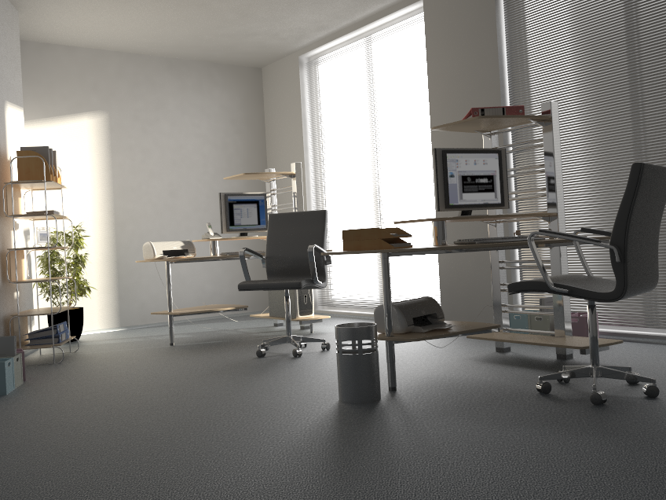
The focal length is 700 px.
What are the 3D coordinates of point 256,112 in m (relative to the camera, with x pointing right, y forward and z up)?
(-0.93, 8.43, 1.67)

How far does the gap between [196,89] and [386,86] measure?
7.90 ft

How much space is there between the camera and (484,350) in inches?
188

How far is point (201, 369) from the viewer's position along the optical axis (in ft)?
15.1

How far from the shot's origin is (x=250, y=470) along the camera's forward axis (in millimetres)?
2433

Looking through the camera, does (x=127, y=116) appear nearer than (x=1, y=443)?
No

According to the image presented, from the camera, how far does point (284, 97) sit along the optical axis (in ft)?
26.6

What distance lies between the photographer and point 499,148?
4.61 meters

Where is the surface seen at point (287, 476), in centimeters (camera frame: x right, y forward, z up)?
(-15, 236, -76)

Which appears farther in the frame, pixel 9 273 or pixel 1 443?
pixel 9 273

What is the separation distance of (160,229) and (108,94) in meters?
1.55

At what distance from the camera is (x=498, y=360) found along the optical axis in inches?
172

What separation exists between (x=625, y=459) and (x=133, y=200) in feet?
20.1

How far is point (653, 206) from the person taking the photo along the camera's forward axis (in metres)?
3.23

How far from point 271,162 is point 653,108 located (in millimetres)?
4710

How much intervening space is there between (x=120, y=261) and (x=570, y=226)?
456 centimetres

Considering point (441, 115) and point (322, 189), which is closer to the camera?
point (441, 115)

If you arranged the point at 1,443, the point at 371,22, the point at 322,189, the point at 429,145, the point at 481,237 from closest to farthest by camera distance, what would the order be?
the point at 1,443
the point at 481,237
the point at 429,145
the point at 371,22
the point at 322,189

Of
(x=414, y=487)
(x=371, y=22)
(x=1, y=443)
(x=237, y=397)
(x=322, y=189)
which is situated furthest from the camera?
(x=322, y=189)

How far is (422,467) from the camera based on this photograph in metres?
2.38

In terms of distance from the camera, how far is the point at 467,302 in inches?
237

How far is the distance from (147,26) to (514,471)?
226 inches

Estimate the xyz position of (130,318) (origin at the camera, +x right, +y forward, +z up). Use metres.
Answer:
(-2.17, 7.42, -0.73)
